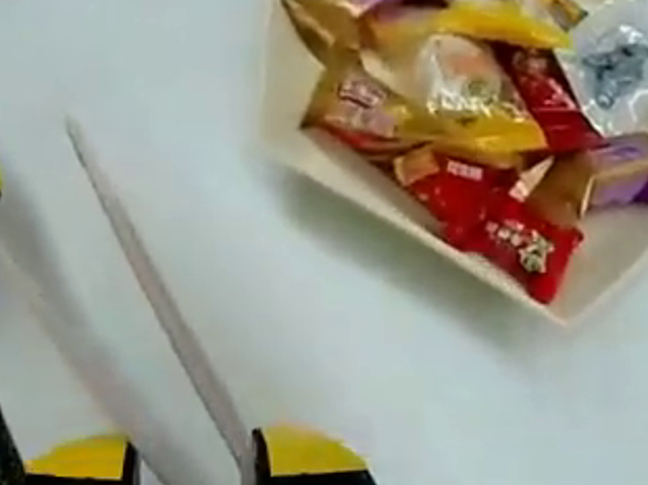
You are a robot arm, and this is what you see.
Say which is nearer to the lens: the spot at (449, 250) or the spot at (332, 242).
spot at (449, 250)
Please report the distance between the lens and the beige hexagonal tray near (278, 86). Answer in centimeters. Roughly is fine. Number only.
15
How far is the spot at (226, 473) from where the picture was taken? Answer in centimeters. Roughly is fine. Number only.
14
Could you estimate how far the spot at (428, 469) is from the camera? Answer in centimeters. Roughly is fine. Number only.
13
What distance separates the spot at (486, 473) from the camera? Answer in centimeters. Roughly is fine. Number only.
13
